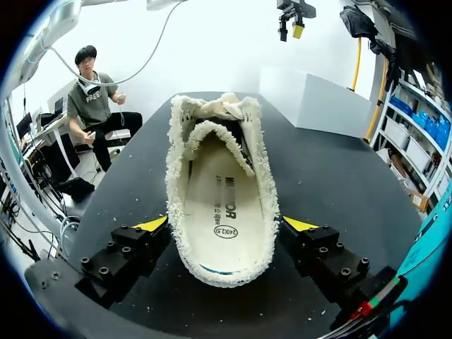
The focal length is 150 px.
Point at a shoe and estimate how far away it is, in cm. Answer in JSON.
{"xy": [222, 205], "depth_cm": 12.2}
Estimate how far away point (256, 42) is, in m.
1.00
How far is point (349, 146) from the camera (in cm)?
29.3
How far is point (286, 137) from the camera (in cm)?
28.9
